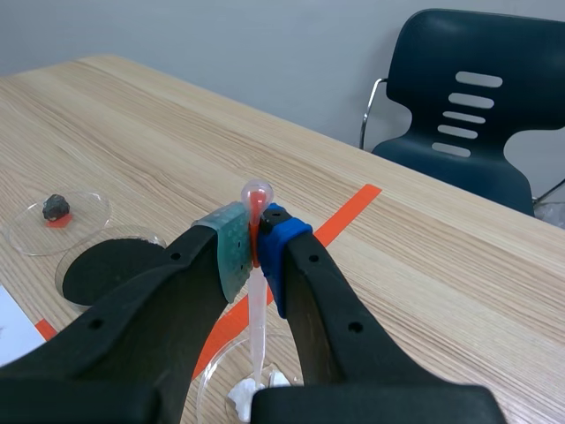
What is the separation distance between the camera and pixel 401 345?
256mm

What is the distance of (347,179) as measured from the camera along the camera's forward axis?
415 mm

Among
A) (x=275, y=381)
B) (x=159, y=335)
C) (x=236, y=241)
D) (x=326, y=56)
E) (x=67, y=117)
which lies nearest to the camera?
(x=159, y=335)

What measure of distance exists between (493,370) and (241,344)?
0.182m

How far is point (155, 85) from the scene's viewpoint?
61.4cm

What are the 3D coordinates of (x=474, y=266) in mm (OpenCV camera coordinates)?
(173, 52, 318)

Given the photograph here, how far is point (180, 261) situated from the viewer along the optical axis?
0.280 ft

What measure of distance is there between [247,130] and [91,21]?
814 mm

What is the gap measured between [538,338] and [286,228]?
10.58 inches

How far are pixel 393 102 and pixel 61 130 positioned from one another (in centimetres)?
85.1

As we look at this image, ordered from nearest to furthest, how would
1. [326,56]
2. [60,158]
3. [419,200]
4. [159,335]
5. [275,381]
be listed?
[159,335]
[275,381]
[419,200]
[60,158]
[326,56]

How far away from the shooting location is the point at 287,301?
0.334 ft

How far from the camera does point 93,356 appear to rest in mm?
57

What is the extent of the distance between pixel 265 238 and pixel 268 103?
1045 millimetres

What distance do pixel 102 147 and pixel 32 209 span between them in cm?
12.6

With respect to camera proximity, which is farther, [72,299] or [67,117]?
[67,117]

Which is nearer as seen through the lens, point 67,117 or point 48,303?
point 48,303

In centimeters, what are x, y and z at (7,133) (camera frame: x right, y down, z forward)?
(-38.6, -10.5, 46.9)

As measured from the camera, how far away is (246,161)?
43.8cm

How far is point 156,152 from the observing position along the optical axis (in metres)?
0.446

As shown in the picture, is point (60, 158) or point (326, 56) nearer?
point (60, 158)

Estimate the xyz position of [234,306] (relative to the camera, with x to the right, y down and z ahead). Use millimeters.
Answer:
(-43, 78, 276)

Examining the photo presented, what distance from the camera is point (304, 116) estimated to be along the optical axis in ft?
3.628
